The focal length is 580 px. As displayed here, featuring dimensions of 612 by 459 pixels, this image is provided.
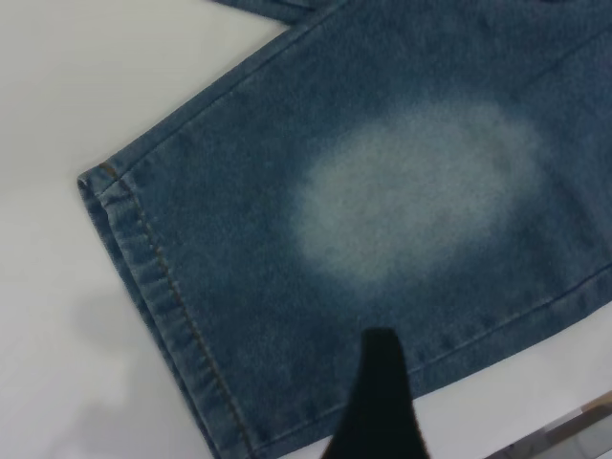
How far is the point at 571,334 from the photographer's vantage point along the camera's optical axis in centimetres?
31.6

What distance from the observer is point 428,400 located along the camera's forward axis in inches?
11.73

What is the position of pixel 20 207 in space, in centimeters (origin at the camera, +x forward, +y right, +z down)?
(25.8, -12.7, -1.2)

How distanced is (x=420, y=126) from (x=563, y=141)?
79 mm

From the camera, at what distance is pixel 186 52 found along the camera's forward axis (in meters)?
0.27

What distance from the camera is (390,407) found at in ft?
0.31

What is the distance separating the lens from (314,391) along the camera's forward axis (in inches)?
11.03

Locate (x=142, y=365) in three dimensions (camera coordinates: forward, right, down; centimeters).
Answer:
(26.4, -7.6, 5.8)

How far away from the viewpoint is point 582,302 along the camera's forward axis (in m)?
0.31

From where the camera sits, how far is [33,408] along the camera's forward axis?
10.01 inches

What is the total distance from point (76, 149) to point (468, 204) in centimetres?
19.0

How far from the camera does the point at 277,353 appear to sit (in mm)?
276

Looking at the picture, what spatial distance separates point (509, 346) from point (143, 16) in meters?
0.24

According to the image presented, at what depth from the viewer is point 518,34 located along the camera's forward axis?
0.998ft

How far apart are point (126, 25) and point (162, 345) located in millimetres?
146

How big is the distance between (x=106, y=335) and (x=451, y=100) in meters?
0.20

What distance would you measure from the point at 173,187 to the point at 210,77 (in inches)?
2.14

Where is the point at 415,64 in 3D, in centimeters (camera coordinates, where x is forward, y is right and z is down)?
(29.2, 5.1, -8.5)
